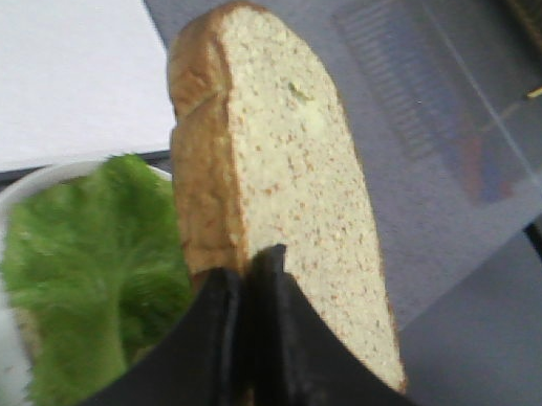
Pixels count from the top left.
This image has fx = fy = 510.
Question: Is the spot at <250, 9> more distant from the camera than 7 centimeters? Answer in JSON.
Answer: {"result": true}

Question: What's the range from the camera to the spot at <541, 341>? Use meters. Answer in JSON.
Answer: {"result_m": 0.904}

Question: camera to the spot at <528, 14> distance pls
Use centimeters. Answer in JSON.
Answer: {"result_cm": 123.3}

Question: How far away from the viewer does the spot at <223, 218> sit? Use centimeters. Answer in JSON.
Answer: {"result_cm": 12.8}

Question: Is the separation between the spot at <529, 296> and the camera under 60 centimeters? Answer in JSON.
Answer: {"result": false}

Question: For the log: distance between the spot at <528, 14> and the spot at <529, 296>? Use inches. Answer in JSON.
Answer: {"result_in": 28.0}

